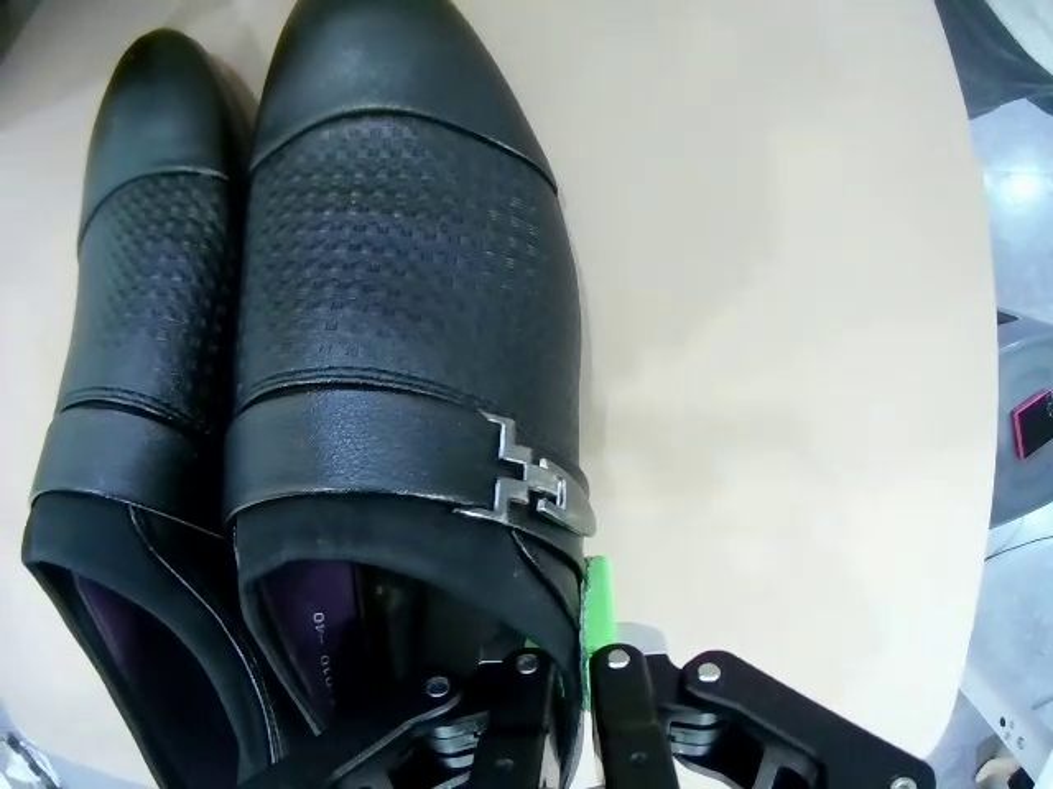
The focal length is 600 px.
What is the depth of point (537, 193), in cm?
14.6
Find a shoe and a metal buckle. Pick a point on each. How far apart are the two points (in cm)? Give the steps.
Shoe: pixel (407, 365), depth ~ 11.9 cm
Metal buckle: pixel (561, 500), depth ~ 11.9 cm
Difference across the image ~ 4.1 cm
Depth difference = 11.9 - 11.9 = 0.0 cm
Total distance = sqrt(difference across the image**2 + depth difference**2) = sqrt(4.1**2 + 0.0**2) = 4.1 cm
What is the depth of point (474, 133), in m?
0.14
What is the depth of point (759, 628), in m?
0.20
